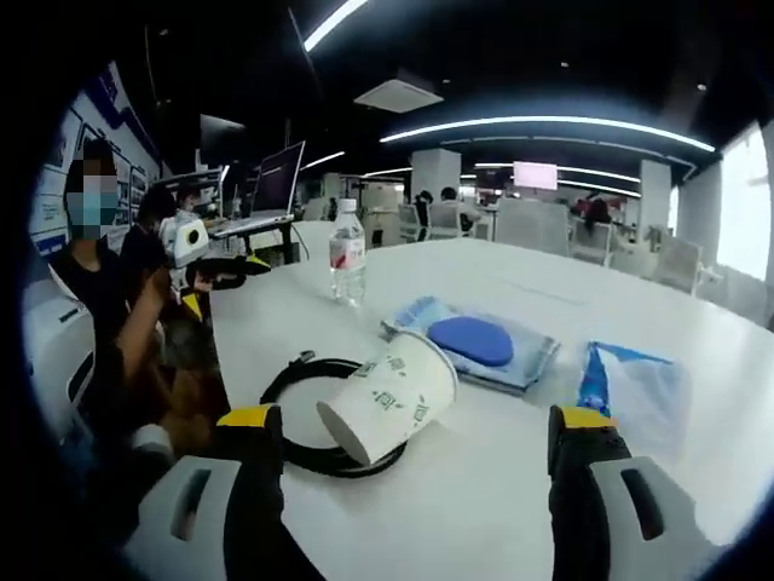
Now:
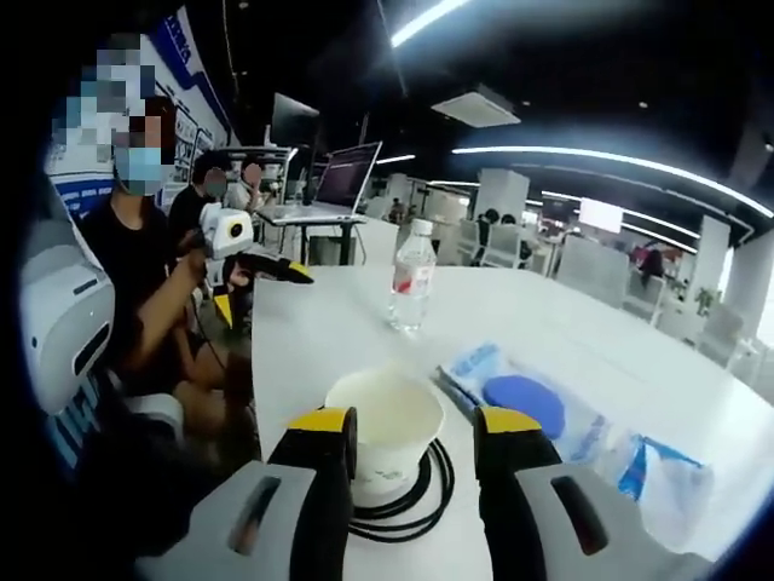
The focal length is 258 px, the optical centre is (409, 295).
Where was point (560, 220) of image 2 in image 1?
[497, 188]
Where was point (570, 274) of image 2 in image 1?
[511, 234]
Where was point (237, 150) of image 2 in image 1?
[171, 181]
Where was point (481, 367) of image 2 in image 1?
[423, 316]
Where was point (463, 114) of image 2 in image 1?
[386, 102]
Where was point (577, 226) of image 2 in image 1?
[516, 192]
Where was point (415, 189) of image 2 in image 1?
[349, 185]
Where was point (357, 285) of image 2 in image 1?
[302, 276]
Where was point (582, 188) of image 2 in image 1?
[514, 154]
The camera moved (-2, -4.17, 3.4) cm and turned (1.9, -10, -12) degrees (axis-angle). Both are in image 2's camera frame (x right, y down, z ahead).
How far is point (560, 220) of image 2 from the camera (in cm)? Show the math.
Match in image 1: (497, 188)
Lens distortion: too large to triangulate
Depth by eye ≈ 311.1 cm
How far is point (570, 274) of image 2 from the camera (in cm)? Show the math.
Match in image 1: (511, 234)
Lens distortion: too large to triangulate
Depth by eye ≈ 127.5 cm
